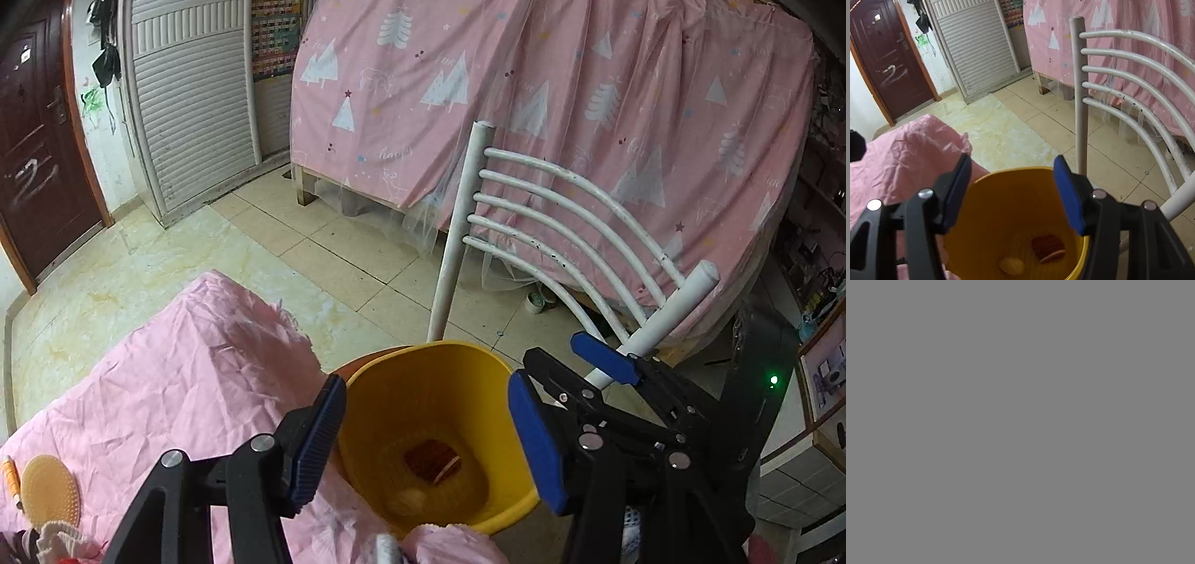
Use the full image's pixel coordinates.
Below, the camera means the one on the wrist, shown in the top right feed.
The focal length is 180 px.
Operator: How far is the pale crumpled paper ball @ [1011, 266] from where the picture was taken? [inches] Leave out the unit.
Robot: 13.9
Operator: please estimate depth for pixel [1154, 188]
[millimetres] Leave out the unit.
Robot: 784
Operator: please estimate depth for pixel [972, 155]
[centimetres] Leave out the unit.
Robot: 137.0
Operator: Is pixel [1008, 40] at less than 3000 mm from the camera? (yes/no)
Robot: Yes.
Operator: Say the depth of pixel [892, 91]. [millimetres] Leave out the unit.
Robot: 2028
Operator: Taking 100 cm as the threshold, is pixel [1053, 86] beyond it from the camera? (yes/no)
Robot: Yes.
